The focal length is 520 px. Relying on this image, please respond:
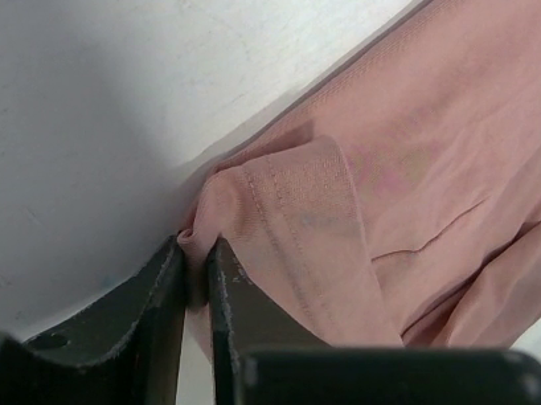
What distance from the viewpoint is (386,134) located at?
0.19m

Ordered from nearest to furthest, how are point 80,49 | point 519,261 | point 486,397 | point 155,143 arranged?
point 486,397
point 80,49
point 155,143
point 519,261

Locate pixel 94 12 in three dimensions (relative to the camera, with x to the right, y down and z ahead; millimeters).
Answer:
(-38, -41, 107)

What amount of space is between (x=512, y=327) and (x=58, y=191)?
0.28 meters

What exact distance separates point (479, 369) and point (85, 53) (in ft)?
0.34

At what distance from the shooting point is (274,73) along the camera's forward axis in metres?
0.14

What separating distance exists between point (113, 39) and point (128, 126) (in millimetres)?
22

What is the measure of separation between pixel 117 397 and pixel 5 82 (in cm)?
7.2

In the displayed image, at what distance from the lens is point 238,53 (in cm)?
13.5

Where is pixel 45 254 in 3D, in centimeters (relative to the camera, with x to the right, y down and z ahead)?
(-5.6, 1.3, 12.5)

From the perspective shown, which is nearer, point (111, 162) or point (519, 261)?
point (111, 162)

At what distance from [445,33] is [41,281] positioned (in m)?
0.15

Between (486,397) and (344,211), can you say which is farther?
(344,211)

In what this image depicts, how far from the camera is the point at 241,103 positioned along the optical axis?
0.14 meters

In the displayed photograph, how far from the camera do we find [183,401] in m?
0.18

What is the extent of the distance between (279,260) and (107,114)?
0.07 metres

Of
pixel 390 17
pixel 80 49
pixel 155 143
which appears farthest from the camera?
pixel 390 17

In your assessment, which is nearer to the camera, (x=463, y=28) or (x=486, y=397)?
(x=486, y=397)

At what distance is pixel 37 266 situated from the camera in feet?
0.41

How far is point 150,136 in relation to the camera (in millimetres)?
129

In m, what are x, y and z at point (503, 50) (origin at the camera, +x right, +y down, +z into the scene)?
(0.088, -0.058, 0.203)

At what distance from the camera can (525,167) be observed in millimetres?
262

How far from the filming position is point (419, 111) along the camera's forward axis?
19.0 cm
